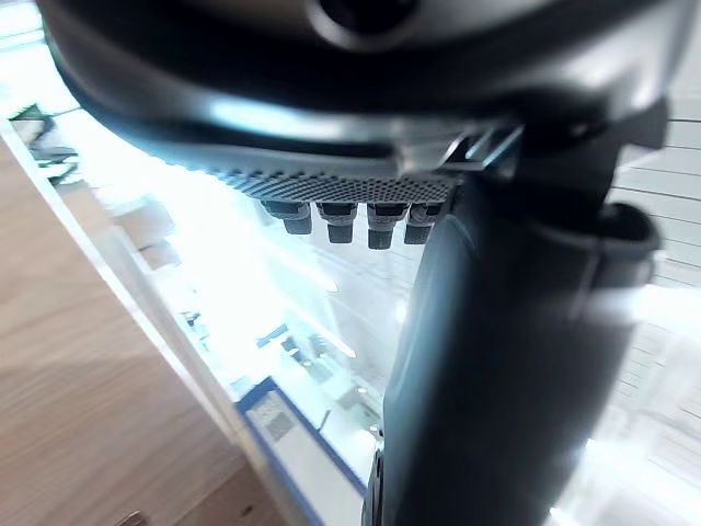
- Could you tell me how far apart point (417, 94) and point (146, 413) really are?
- 304 mm
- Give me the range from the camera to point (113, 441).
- 243 mm
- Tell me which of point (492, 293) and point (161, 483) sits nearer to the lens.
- point (492, 293)
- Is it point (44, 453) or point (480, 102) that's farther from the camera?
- point (44, 453)
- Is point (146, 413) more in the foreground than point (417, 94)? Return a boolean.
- false
